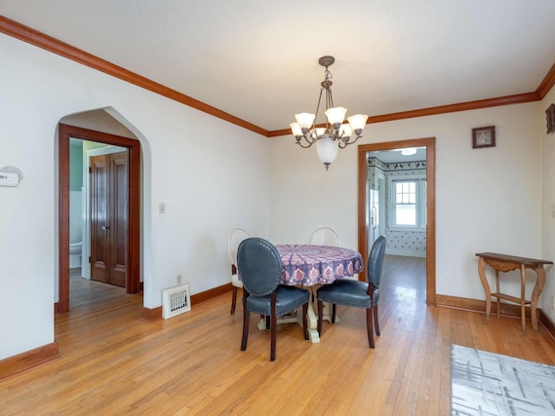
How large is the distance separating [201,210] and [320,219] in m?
1.87

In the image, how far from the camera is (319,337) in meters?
2.78

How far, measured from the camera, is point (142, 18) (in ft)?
6.74

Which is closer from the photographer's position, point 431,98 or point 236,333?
point 236,333

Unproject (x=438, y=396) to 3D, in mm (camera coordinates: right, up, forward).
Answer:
(1038, -1215, 1954)

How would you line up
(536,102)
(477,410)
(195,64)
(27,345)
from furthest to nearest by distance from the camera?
1. (536,102)
2. (195,64)
3. (27,345)
4. (477,410)

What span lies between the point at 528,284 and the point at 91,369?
4.34 metres

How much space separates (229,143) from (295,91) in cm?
137

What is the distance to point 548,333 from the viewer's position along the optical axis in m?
2.88

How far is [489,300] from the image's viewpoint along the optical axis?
335cm

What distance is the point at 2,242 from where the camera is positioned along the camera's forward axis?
210 centimetres

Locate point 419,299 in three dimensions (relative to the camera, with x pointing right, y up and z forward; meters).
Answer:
(1.89, -1.22, 4.02)

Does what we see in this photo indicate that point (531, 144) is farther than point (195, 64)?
Yes

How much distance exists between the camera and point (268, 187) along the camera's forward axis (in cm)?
518

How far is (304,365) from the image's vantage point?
2324mm

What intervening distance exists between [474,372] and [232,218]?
319cm

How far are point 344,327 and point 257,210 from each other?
2413 mm

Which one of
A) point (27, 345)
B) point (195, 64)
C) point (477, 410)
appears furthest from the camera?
point (195, 64)

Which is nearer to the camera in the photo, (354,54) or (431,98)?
(354,54)

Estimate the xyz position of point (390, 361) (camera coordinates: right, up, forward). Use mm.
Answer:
(891, -1215, 2384)

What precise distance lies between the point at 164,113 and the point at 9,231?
181 cm

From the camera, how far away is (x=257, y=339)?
2784 millimetres

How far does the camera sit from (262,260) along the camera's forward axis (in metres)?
2.41
